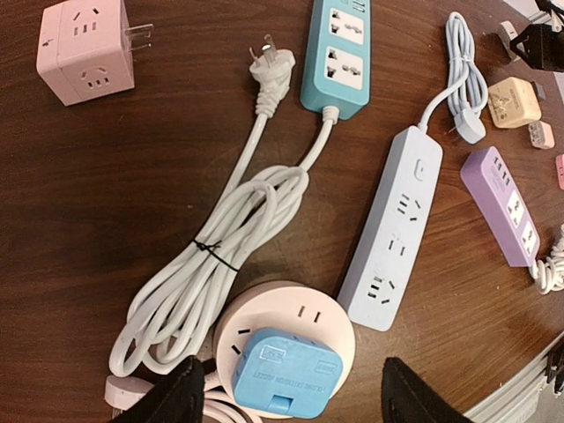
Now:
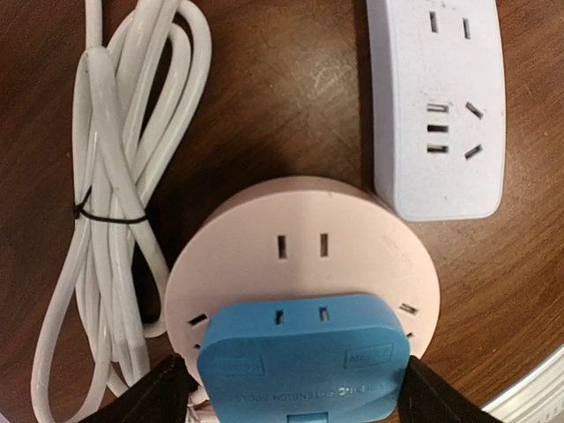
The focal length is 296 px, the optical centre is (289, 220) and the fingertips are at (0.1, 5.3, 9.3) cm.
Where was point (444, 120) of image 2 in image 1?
[378, 285]
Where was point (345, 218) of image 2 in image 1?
[329, 308]
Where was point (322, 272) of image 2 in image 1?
[312, 329]
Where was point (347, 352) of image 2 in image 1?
[319, 362]
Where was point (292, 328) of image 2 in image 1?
[302, 343]
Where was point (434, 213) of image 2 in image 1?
[362, 321]
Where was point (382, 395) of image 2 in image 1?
[322, 397]
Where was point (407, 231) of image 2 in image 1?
[350, 324]
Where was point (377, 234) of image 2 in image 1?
[338, 321]
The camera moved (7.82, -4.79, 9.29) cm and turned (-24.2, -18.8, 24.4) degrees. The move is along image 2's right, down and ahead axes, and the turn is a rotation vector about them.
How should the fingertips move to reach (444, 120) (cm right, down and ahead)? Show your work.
Same point in image 1: (378, 285)
Lens distortion: too large to triangulate
Depth ≈ 7.9 cm
Right of the camera ≈ 4.7 cm
Down from the camera ≈ -3.1 cm
From the fingertips = (right, down, depth) - fingertips = (4.7, -3.1, 7.9) - (0.1, 5.3, 9.3) = (4.6, -8.4, -1.4) cm
Would the fingertips close on that exact spot? no
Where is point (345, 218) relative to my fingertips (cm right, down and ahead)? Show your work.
Same point in image 1: (329, 308)
Lens distortion: small
Without the rotation = (329, 308) rotated by (24.2, 18.8, -24.4) degrees = (443, 136)
Shift in x = 443 - 345 = 98 px
Pixels from centre = 443 - 289 = 154 px
Depth = (focal length · move right - pixels from centre · move ahead) / shift = (296 · 7.82 - 154 · 9.29) / 98 = (2314.72 - 1430.66) / 98 = 884.06 / 98 = 9.0 cm
Right of the camera = (x - centre x) · depth / focal length = (345 - 289) · 9.0 / 296 = 1.7 cm
Down from the camera = (y - centre y) · depth / focal length = (218 - 220) · 9.0 / 296 = -0.1 cm
From the fingertips = (right, down, depth) - fingertips = (1.7, -0.1, 9.0) - (0.1, 5.3, 9.3) = (1.6, -5.4, -0.3) cm
Would the fingertips close on that exact spot? no
